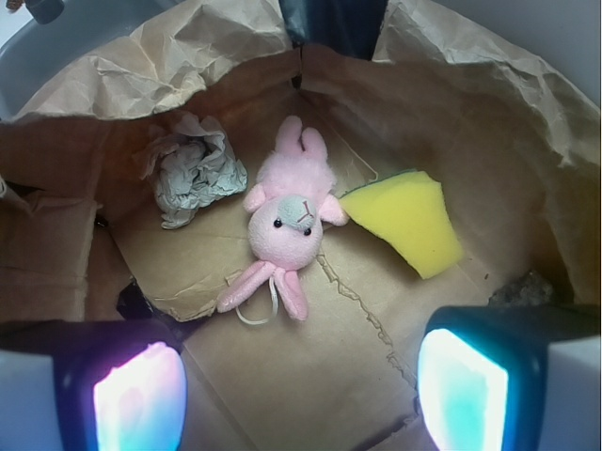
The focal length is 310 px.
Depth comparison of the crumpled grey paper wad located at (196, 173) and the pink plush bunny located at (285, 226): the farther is the crumpled grey paper wad.
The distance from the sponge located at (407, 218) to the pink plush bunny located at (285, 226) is 6 centimeters.
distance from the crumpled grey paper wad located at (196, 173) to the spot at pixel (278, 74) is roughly 7 centimeters
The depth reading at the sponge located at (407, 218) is 15 centimeters.
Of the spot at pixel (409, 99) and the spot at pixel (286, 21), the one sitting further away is the spot at pixel (409, 99).
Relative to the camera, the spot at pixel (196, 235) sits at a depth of 18 centimeters.
